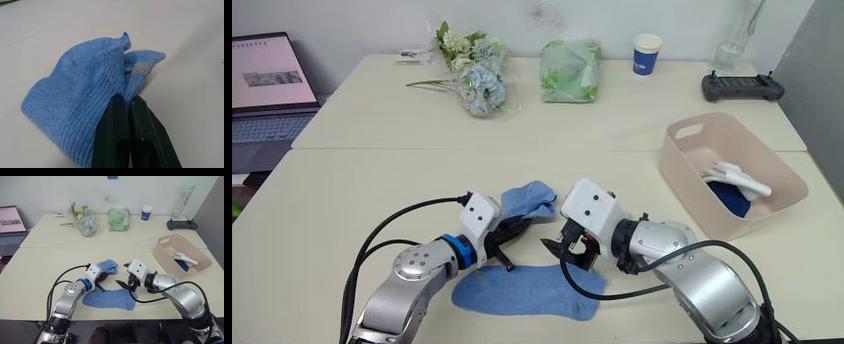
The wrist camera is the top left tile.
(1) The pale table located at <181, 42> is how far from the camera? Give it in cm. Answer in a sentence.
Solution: I'd estimate 16.8 cm.
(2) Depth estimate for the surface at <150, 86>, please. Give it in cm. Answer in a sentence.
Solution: It's 12.0 cm away.
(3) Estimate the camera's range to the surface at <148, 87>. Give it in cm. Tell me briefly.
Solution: About 11.9 cm from the camera.
